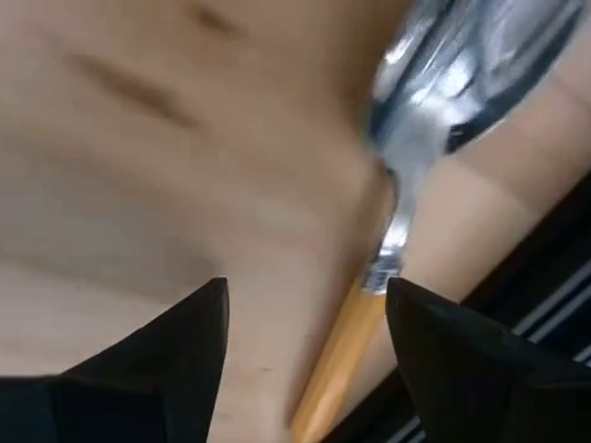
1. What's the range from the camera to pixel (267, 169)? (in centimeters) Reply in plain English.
Pixel (267, 169) is at a depth of 11.0 cm.
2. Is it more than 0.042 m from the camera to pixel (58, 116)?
Yes.
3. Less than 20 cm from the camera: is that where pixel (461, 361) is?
Yes.
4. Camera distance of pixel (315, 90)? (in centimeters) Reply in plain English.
Pixel (315, 90) appears at a camera distance of 10.3 cm.
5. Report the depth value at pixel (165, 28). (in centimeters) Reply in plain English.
From the lens, pixel (165, 28) is about 8.4 cm away.
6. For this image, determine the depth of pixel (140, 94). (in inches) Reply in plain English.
Pixel (140, 94) has a depth from the camera of 3.5 in.
